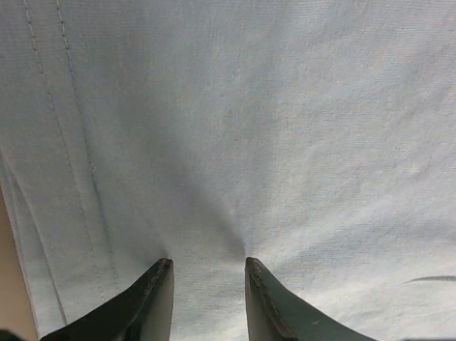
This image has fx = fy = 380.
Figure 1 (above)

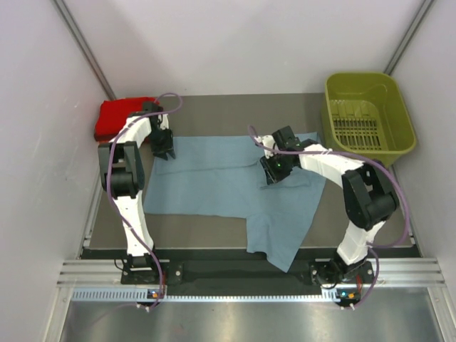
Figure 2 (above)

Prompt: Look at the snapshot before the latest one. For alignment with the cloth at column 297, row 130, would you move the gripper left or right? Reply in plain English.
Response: Relative to my fingers, the cloth at column 297, row 130 is on my right.

